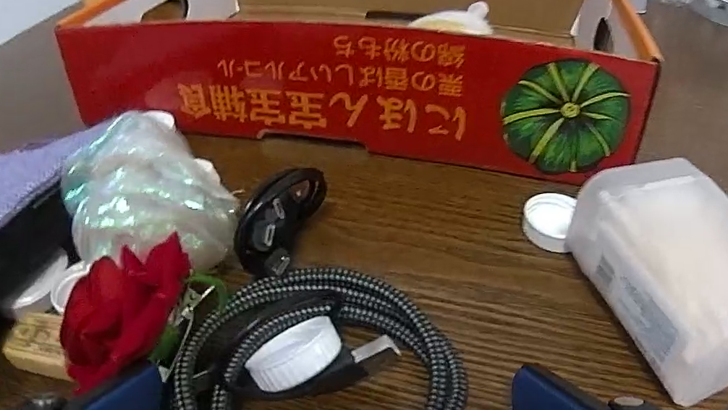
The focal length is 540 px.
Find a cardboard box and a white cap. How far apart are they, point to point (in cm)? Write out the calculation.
Cardboard box: at (291, 38), depth ≈ 23.6 cm
White cap: at (291, 358), depth ≈ 15.4 cm
Offset in the image plane ≈ 12.8 cm
Depth offset = 23.6 − 15.4 = 8.2 cm
Distance = √(offset in the image plane² + depth offset²) = √(12.8² + 8.2²) = 15.2 cm
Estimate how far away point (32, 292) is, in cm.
19.3
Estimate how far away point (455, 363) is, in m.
0.157
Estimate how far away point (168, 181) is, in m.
0.179
